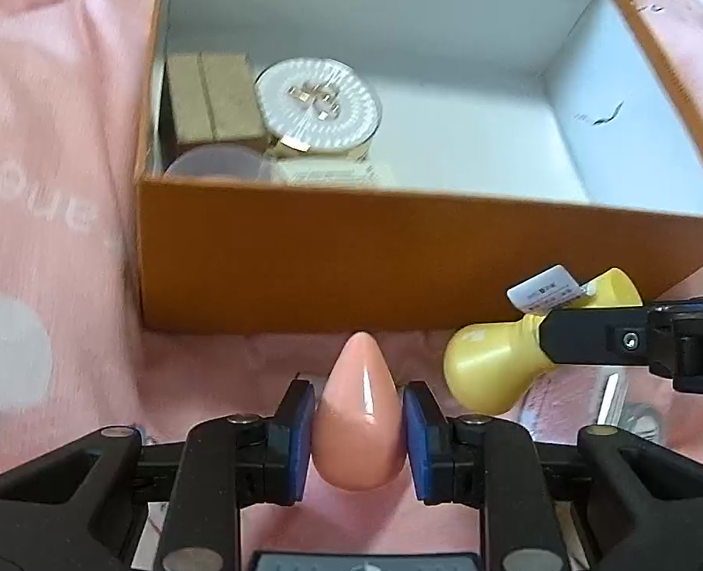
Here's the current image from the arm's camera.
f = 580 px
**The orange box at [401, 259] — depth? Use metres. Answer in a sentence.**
Its depth is about 0.22 metres.

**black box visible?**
no

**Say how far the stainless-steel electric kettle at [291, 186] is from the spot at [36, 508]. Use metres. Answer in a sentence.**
I'd need a view that shows the stainless-steel electric kettle, and this one doesn't.

